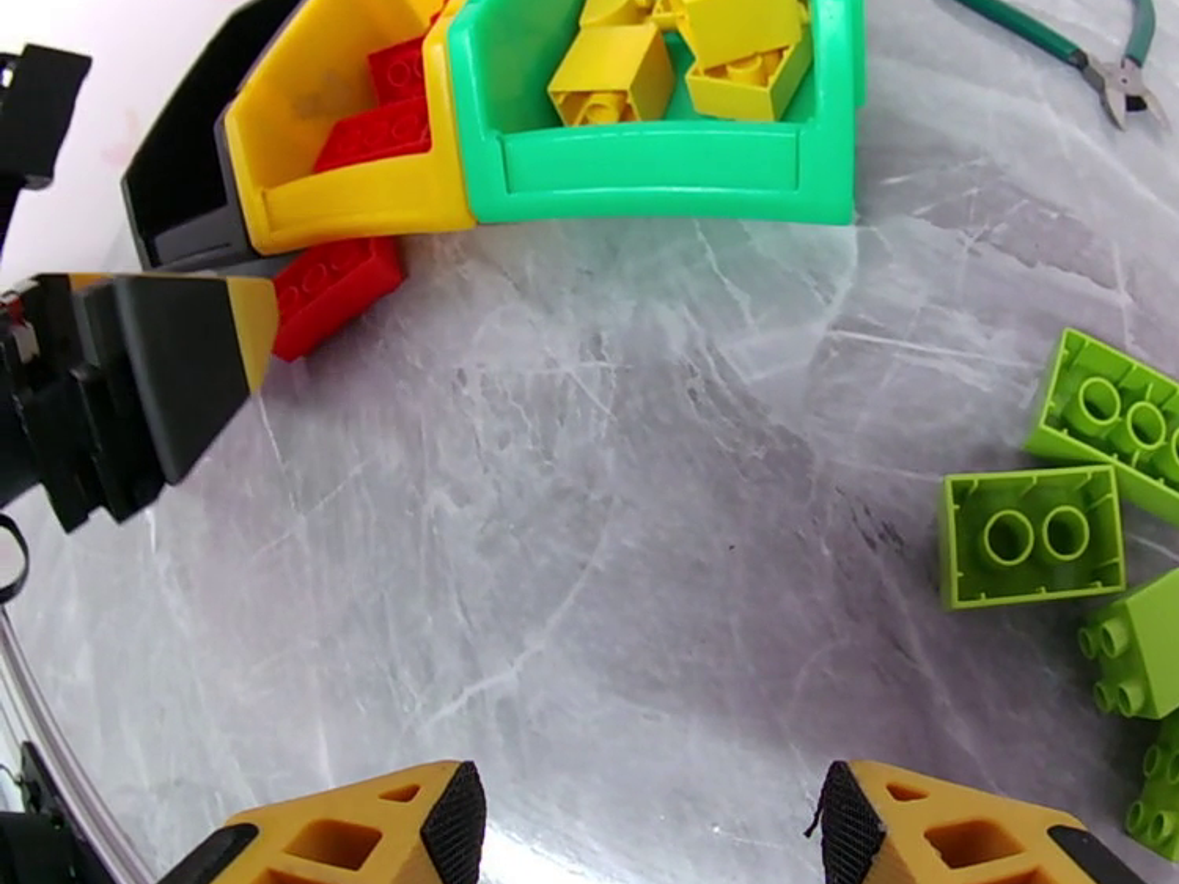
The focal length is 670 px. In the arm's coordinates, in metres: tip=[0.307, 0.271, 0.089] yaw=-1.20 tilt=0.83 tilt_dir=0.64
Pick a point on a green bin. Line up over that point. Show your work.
Green bin: at (661, 180)
Going straight down, the gripper lands at: (739, 741)
Offset right in the image ~ -0.010 m
Offset up in the image ~ 0.152 m
Image right, in the arm's axes = (cos(yaw), sin(yaw)) = (cos(-1.20), sin(-1.20)) = (0.362, -0.932)
Image up, in the arm's axes = (-sin(yaw), cos(yaw)) = (0.932, 0.362)
Move = offset right * image right + offset up * image up = -0.010 * (0.362, -0.932) + 0.152 * (0.932, 0.362) = (0.138, 0.064) m
Goal = tip + move = (0.307, 0.271) + (0.138, 0.064) = (0.445, 0.335) m
Length of the move = sqrt(0.138**2 + 0.064**2) = 0.152 m
Lined up to begin with (within 0.02 m)? 0.152 >= 0.02, so no
